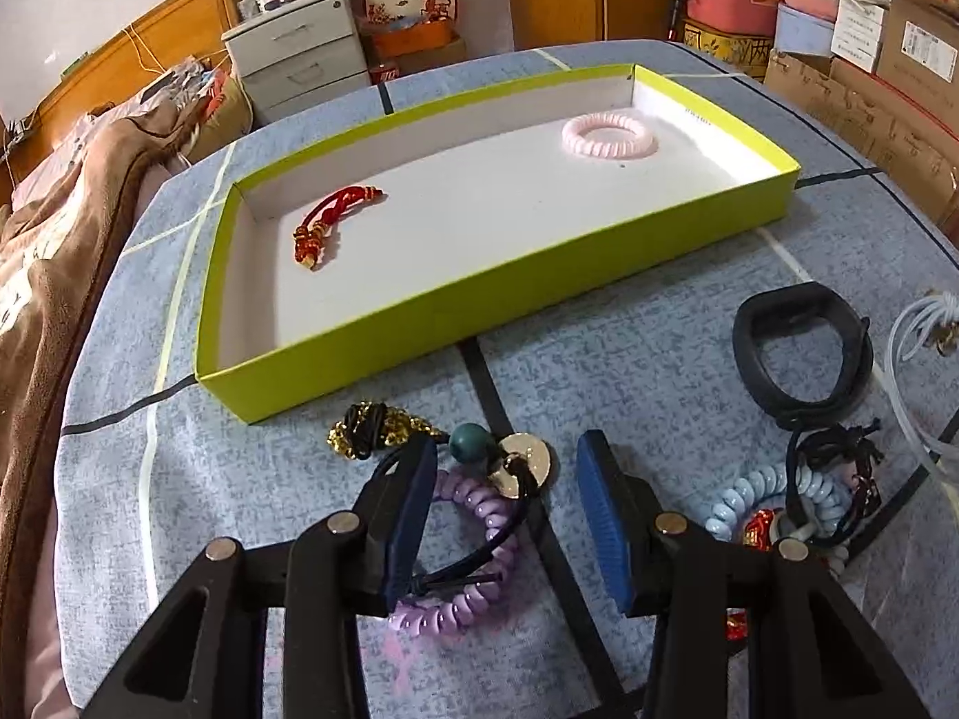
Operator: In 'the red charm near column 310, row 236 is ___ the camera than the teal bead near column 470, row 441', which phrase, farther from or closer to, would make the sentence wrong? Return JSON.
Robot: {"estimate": "closer to"}
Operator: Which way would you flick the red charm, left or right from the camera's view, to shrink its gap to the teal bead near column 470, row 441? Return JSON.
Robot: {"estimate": "right"}
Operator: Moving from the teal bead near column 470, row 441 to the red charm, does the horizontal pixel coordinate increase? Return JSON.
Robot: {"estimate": "no"}
